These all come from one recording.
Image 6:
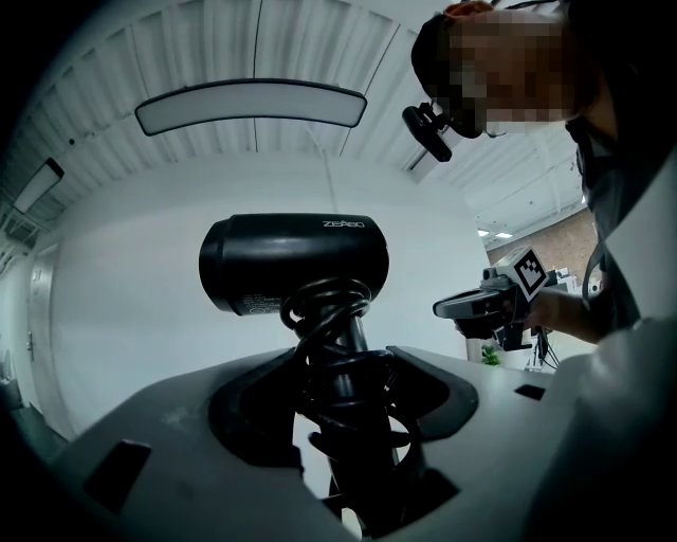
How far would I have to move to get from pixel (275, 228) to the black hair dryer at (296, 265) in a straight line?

approximately 3.1 cm

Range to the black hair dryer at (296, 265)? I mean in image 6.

approximately 10.5 cm

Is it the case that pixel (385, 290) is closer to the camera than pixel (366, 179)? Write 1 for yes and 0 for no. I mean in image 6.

1

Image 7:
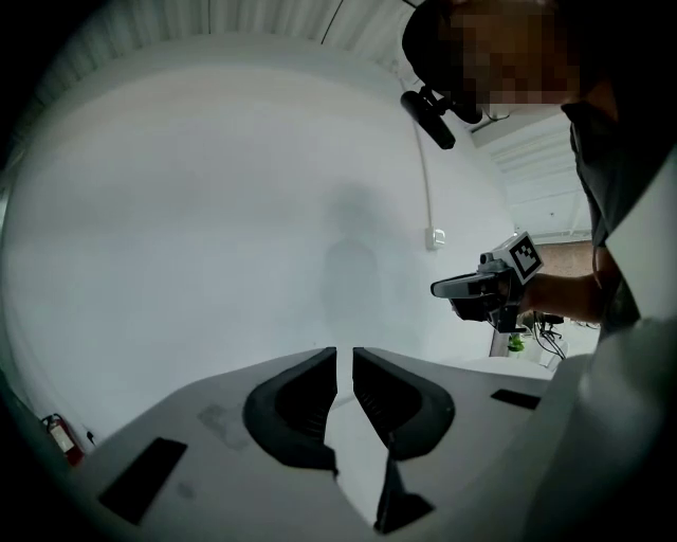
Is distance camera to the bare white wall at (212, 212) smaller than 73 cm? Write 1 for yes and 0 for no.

1

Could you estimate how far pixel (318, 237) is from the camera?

approximately 44.5 cm

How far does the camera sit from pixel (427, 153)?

approximately 64.1 cm

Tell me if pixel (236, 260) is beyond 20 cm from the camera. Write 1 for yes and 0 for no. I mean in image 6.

0

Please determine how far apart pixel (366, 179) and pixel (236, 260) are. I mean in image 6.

approximately 136.5 cm

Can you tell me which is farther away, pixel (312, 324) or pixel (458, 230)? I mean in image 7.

pixel (458, 230)

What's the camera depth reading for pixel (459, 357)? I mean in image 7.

approximately 76.0 cm

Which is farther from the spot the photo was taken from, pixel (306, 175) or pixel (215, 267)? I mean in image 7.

pixel (306, 175)

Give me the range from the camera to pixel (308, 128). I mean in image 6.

approximately 85.3 cm

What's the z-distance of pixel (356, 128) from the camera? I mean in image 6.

approximately 95.7 cm

